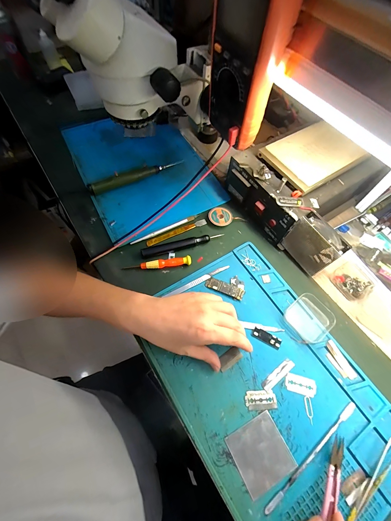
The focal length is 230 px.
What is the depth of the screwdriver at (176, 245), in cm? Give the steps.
Edge pixels: (140, 254), (223, 235)
Physical span parallel to the image plane ~ 15.1 cm
Span in the image = sqrt((223 - 140)**2 + (254 - 235)**2) = 85 px
Depth = focal length * physical span / span in the image = 230 * 15.1 / 85 = 40.9 cm
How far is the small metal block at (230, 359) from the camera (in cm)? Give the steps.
Edge pixels: (220, 369), (240, 352)
Physical span parallel to the image plane ~ 3.9 cm
Span in the image = sqrt((240 - 220)**2 + (369 - 352)**2) = 26 px
Depth = focal length * physical span / span in the image = 230 * 3.9 / 26 = 34.5 cm
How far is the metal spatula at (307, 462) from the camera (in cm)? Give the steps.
Edge pixels: (354, 403), (264, 514)
Physical span parallel to the image plane ~ 17.9 cm
Span in the image = sqrt((354 - 264)**2 + (514 - 403)**2) = 143 px
Depth = focal length * physical span / span in the image = 230 * 17.9 / 143 = 28.8 cm
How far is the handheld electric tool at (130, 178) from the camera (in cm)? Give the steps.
Edge pixels: (89, 192), (182, 160)
Physical span parallel to the image plane ~ 20.2 cm
Span in the image = sqrt((182 - 89)**2 + (192 - 160)**2) = 98 px
Depth = focal length * physical span / span in the image = 230 * 20.2 / 98 = 47.4 cm
